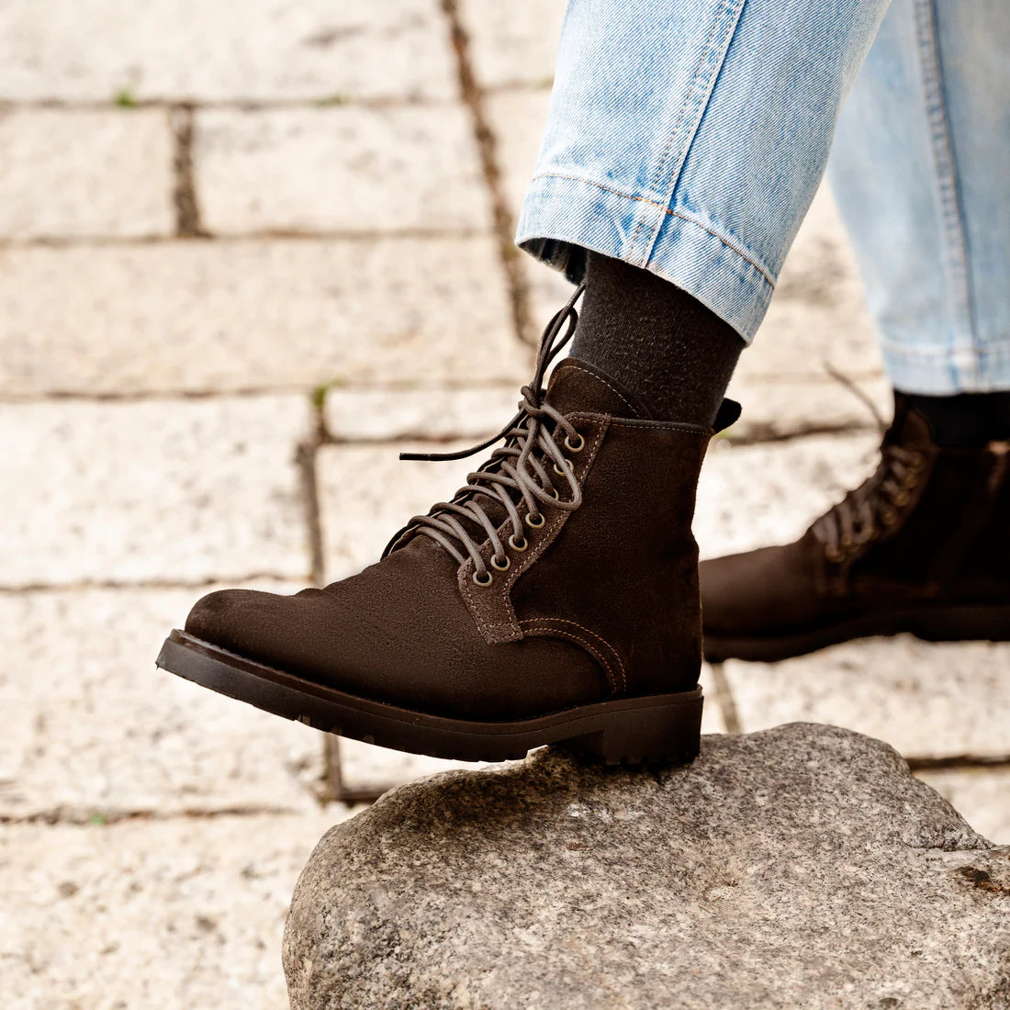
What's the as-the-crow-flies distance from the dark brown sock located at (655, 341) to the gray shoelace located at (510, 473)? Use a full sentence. In the real scene, the dark brown sock located at (655, 341) and the gray shoelace located at (510, 473) are separated by 10.7 centimeters, point to point.
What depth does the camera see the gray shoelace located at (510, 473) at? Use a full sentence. The camera depth at the gray shoelace located at (510, 473) is 108.1 centimeters.
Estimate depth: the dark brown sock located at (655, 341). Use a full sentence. The camera sees the dark brown sock located at (655, 341) at a depth of 105.1 centimeters.
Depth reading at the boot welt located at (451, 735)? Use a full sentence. Measured from the camera, the boot welt located at (451, 735) is 102.3 centimeters away.
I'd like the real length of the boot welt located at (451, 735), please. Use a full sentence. Lengthwise, the boot welt located at (451, 735) comes in at around 28.0 centimeters.
